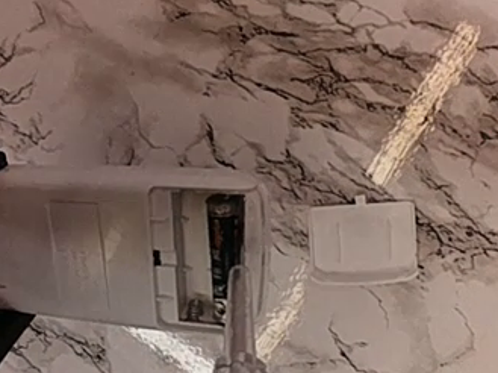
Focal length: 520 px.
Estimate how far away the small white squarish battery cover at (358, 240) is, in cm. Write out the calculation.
Real size ≈ 4.8 cm
Edges: (311, 240), (415, 240)
Size in the image = 415 − 311 = 104 px
Distance from the camera = focal length × real size / size in the image = 520 × 4.8 / 104 = 24.0 cm
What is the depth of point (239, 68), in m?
0.24
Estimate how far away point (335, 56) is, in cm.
22.7
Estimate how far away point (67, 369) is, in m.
0.28
